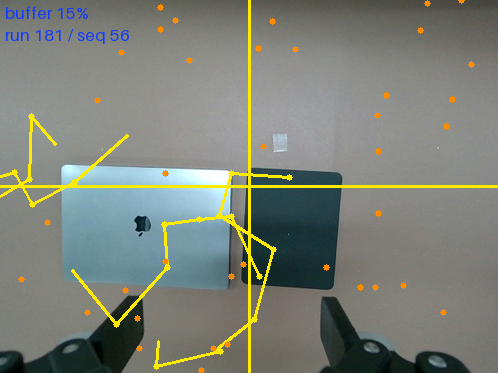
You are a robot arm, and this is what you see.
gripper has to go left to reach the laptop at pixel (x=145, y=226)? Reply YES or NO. YES
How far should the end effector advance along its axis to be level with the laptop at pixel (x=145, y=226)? 36.3 cm
